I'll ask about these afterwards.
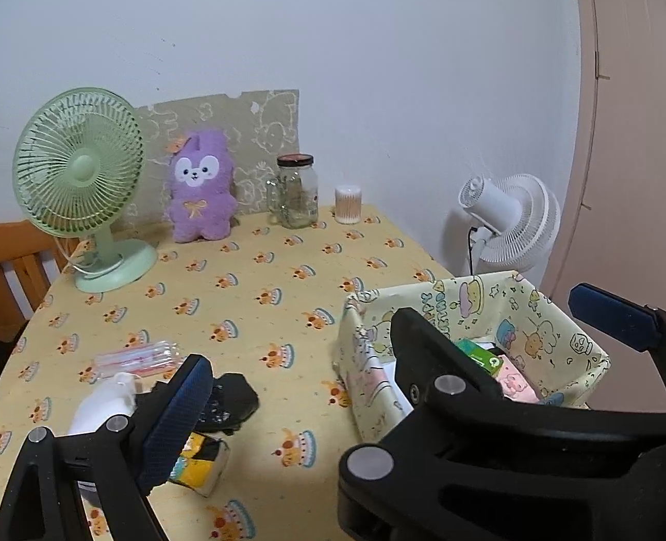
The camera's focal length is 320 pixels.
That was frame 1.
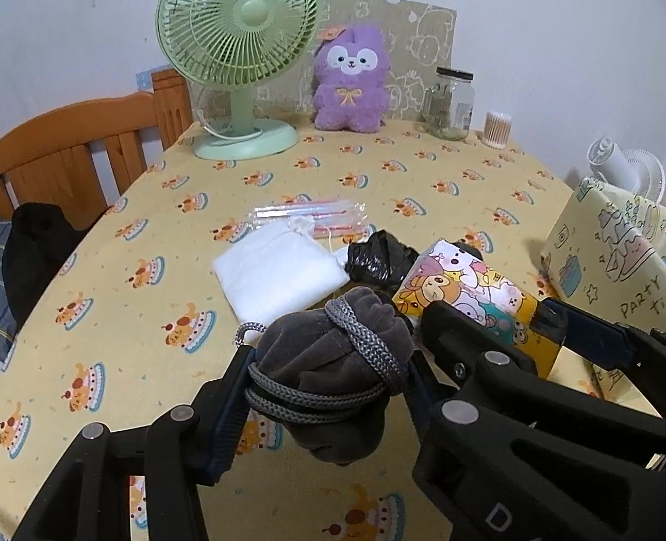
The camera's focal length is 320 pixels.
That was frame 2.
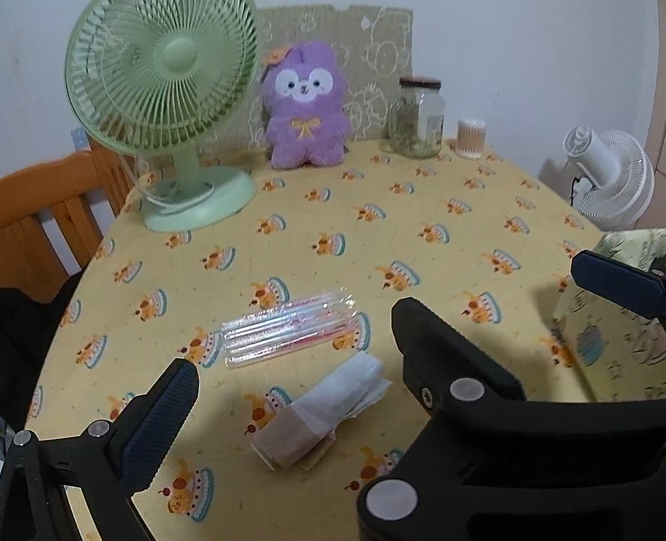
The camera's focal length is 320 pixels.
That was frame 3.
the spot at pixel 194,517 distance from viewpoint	0.133 meters
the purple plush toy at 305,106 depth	0.439 meters
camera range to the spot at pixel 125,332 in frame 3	0.243 meters
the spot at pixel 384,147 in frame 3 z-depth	0.563 meters
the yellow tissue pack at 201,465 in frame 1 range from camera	0.194 meters
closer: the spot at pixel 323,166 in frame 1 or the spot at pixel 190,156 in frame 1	the spot at pixel 190,156 in frame 1
